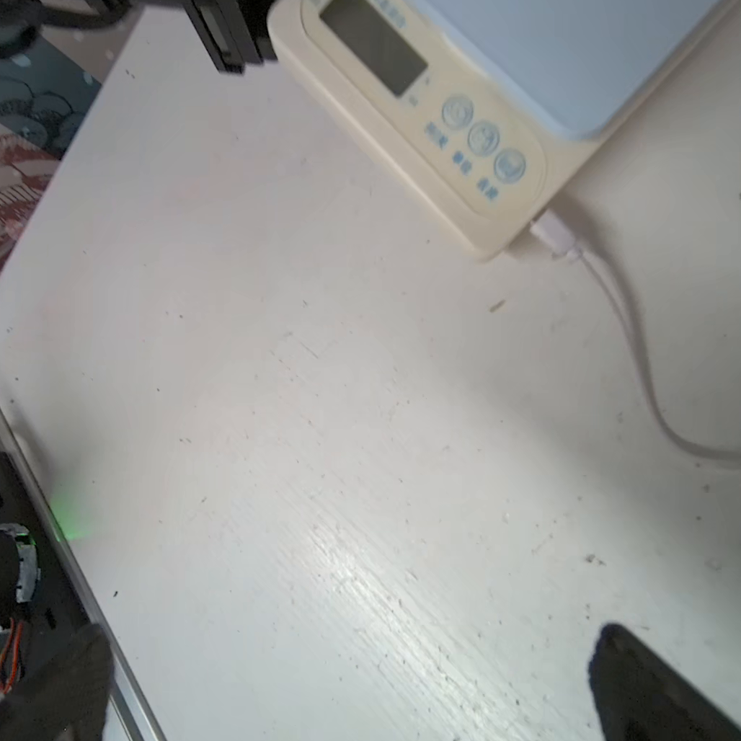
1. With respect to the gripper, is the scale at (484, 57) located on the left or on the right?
right
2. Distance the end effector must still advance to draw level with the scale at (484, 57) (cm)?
roughly 15.6 cm
